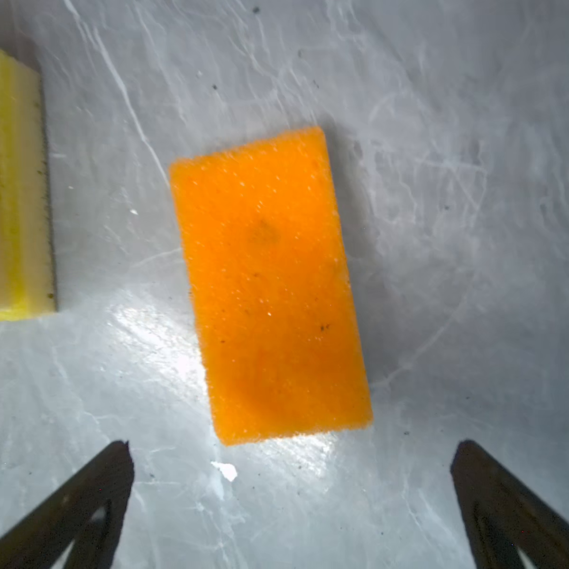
[INFO] the orange sponge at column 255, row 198 lateral offset from jaws: Left by 0.7 inches.
[INFO] forward gripper travel left to the orange sponge: 2.7 inches.
